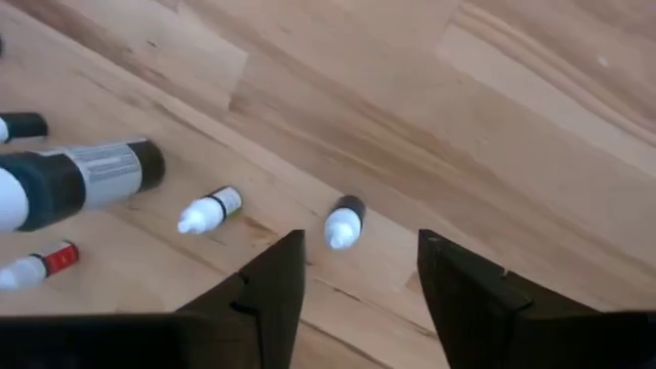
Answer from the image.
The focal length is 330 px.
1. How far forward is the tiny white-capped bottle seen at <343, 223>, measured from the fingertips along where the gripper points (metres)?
0.05
